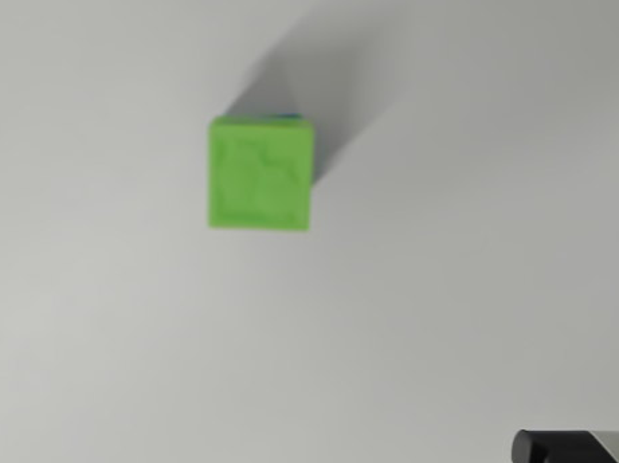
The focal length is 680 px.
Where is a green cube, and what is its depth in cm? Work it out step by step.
Pixel: (261, 156)
Edges: (210, 173), (312, 173)
Apparent span = 312 - 210 = 102 px
Real span ≈ 5.3 cm
Distance = focal length * real span / apparent span = 680 * 5.3 / 102 = 35.3 cm
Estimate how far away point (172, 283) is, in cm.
48.0
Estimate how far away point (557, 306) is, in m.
0.483
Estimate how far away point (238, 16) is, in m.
0.428
